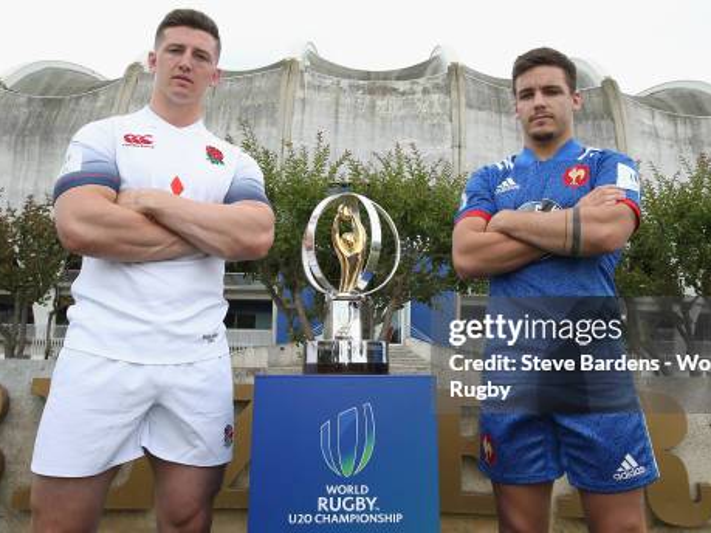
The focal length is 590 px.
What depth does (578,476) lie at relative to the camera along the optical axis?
2.03 metres

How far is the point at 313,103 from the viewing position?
24988mm

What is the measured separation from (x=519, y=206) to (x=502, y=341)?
0.53 metres

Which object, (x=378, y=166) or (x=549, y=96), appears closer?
(x=549, y=96)

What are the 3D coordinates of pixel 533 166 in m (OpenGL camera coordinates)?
(0.71, 0.40, -2.34)

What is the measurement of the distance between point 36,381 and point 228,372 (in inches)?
125

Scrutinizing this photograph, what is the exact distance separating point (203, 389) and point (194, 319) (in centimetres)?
25

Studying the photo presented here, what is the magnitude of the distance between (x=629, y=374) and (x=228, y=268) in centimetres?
1790

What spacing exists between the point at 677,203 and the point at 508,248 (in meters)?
13.1

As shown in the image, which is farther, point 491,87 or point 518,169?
point 491,87

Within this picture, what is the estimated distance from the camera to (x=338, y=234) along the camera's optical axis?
9.38ft

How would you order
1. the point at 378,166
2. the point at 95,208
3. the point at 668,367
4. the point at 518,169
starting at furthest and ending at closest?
the point at 378,166 > the point at 668,367 > the point at 518,169 > the point at 95,208

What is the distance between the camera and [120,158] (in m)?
2.22

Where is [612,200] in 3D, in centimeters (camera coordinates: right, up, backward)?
(90, 23, -207)

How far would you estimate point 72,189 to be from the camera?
6.81ft

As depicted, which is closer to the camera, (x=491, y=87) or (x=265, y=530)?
(x=265, y=530)

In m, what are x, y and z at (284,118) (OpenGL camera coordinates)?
(-2.96, 6.14, -24.31)

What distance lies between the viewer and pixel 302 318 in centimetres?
1354

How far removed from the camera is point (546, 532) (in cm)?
211

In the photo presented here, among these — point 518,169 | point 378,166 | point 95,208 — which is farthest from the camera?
point 378,166

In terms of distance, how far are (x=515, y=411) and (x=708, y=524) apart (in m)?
3.04

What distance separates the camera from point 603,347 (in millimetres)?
2113

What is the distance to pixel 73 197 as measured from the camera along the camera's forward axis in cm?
205
